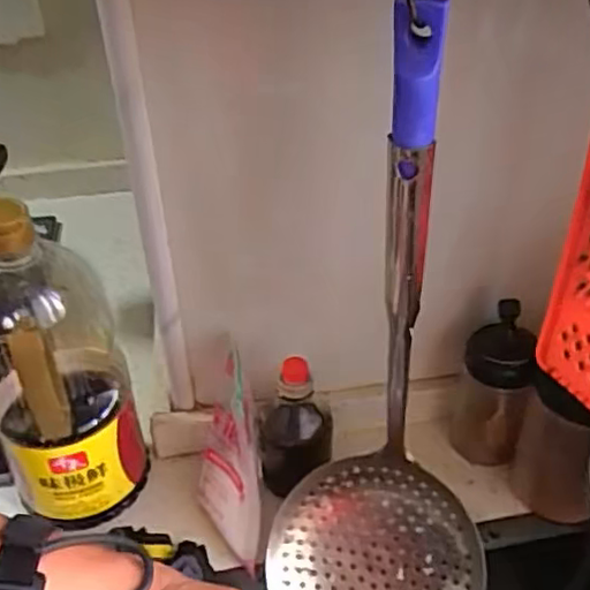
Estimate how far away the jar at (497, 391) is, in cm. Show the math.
Opposite edges: (512, 297), (478, 465)
Physical span ≈ 15.3 cm
Apparent span = √((512 - 478)² + (465 - 297)²) = 171 px
Focal length ≈ 710 px
Distance = focal length · physical span / apparent span = 710 · 15.3 / 171 = 63.5 cm
